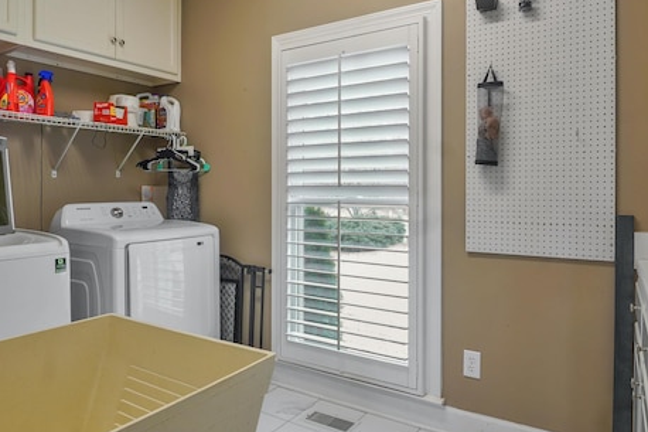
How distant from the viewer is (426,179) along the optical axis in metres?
2.15

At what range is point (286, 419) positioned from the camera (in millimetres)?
2361

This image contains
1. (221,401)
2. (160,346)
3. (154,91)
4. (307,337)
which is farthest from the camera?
(154,91)

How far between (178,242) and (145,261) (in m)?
0.22

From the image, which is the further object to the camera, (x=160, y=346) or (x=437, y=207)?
(x=437, y=207)

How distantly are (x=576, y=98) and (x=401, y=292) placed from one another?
3.90 ft

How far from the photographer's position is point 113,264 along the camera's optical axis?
232cm

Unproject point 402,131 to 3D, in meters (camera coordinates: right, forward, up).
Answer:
(0.39, 2.16, 0.42)

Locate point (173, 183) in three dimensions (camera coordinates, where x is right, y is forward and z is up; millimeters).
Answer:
(-1049, 3236, 236)

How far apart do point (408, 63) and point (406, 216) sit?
29.7 inches

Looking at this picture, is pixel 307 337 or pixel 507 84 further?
pixel 307 337

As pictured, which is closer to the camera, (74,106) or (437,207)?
(437,207)

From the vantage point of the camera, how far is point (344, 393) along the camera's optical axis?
8.15ft

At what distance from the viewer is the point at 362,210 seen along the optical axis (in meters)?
2.32

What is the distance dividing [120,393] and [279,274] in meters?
1.76

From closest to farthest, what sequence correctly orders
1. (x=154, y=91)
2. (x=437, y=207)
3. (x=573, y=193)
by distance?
(x=573, y=193) → (x=437, y=207) → (x=154, y=91)

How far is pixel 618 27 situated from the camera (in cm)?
166

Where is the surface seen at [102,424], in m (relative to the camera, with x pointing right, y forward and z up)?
(-0.43, 0.94, -0.40)

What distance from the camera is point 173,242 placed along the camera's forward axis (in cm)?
257

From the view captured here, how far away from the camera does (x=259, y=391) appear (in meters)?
0.76

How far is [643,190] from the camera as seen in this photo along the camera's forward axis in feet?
5.44

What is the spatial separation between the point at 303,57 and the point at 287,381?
6.21ft

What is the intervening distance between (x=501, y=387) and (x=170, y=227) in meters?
1.98
